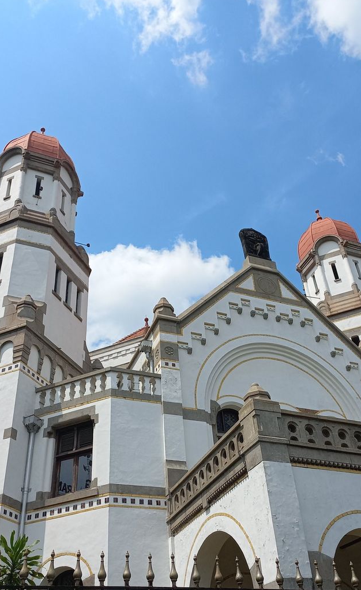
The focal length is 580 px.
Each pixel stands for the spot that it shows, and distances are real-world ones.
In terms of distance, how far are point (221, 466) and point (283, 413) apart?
2101 mm

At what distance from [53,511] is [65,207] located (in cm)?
1520

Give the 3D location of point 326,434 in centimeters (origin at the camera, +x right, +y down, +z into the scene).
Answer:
(330, 316, 1305)

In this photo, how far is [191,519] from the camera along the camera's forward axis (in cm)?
1471

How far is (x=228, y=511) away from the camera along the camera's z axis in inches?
497

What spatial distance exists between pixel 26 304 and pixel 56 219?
19.1 ft

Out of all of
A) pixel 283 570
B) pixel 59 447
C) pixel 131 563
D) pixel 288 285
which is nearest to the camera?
pixel 283 570

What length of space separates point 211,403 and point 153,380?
6.86 feet

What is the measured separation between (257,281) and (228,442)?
36.9ft

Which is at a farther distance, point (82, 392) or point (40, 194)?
point (40, 194)

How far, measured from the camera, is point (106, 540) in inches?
607

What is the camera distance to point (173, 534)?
52.1 ft

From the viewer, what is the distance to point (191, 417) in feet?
60.8

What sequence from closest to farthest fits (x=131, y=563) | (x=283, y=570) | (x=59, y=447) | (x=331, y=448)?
(x=283, y=570)
(x=331, y=448)
(x=131, y=563)
(x=59, y=447)

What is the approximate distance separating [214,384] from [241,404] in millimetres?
1169

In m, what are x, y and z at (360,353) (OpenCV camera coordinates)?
(7.21, 2.34, 23.18)

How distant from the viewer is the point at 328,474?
479 inches

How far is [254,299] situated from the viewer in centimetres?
2272

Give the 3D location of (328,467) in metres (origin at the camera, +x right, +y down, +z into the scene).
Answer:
(3.15, 3.67, 12.24)

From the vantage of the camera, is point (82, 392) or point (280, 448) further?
point (82, 392)

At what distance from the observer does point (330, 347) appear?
22750 millimetres

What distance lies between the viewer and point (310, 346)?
73.7 ft

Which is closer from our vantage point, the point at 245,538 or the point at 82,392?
the point at 245,538
